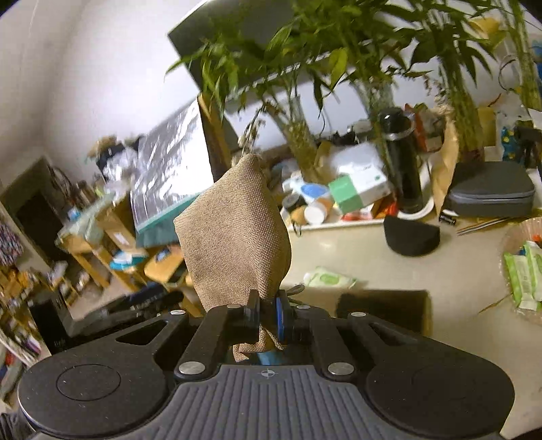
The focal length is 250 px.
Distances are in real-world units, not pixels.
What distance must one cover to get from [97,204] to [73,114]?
1379 mm

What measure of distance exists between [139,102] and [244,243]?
1.836 meters

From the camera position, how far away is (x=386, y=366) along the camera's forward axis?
0.055 metres

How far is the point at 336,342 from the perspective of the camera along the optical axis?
0.219 feet

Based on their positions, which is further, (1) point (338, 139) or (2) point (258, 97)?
(1) point (338, 139)

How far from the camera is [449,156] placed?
1.369 ft

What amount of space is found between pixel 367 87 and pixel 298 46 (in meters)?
0.183

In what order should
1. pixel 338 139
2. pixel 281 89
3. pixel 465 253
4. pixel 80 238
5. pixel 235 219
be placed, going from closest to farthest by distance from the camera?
pixel 235 219 < pixel 465 253 < pixel 281 89 < pixel 338 139 < pixel 80 238

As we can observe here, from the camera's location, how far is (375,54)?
0.444 m

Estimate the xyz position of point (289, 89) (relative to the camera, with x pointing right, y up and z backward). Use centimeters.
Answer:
(5.6, 38.8, -59.5)

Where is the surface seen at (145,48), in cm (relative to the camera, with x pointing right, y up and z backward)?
(-75.7, 115.3, -111.2)

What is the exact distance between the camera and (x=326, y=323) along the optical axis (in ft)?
0.262

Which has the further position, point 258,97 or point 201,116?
point 201,116

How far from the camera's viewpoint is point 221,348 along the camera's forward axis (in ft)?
0.223

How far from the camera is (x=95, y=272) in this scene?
6.613 feet

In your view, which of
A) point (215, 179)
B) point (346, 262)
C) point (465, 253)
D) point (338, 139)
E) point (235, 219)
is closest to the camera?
point (235, 219)

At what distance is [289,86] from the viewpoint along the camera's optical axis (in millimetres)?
585

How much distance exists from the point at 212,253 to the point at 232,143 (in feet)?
3.198

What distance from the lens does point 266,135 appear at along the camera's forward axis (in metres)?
1.355

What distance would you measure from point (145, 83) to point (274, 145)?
0.977 meters

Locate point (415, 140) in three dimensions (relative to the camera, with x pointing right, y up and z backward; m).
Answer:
(0.545, 0.352, -0.777)

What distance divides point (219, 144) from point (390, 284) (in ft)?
2.438

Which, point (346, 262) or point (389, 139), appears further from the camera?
point (346, 262)
